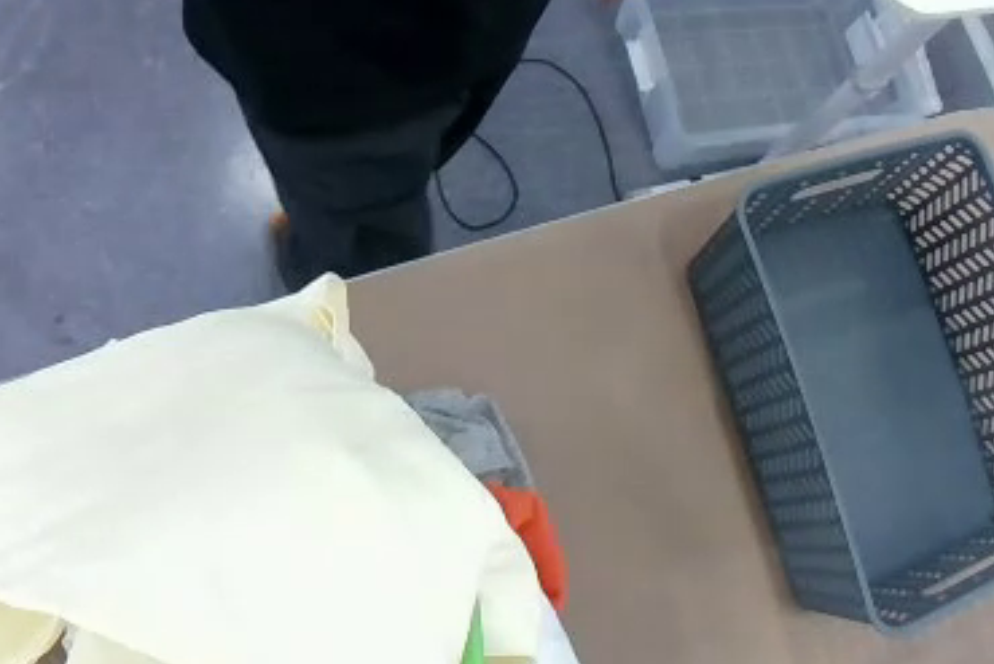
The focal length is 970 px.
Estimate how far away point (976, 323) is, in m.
0.662
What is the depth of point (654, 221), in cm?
70.6
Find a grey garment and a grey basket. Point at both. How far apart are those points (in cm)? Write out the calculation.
Grey garment: pixel (468, 412), depth ≈ 62.9 cm
Grey basket: pixel (863, 291), depth ≈ 70.5 cm
Difference across the image ≈ 32.7 cm
Depth difference = 70.5 - 62.9 = 7.6 cm
Distance = sqrt(difference across the image^2 + depth difference^2) = sqrt(32.7^2 + 7.6^2) = 33.6 cm
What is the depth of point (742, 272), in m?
0.596
